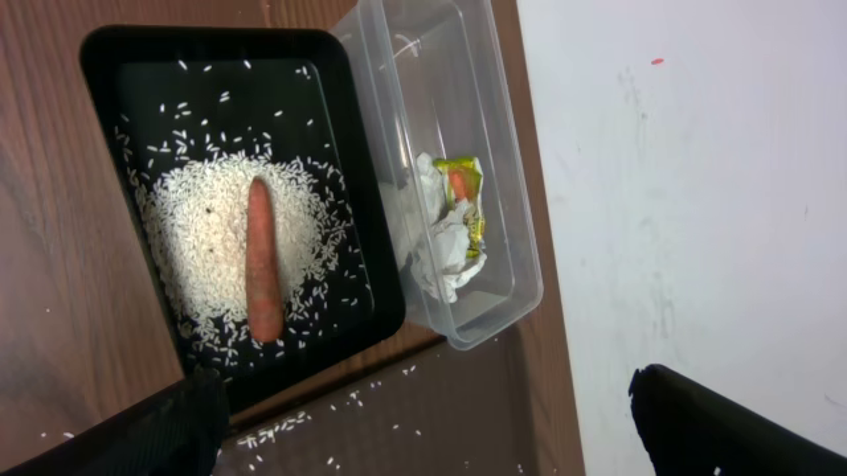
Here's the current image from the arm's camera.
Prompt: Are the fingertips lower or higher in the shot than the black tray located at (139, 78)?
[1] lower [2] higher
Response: 1

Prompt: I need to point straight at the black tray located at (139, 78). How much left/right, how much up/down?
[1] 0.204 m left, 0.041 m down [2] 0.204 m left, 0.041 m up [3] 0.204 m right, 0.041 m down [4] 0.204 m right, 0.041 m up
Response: 2

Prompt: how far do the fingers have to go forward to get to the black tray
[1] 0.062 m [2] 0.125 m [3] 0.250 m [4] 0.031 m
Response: 3

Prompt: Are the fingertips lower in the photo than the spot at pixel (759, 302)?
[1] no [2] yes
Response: 2

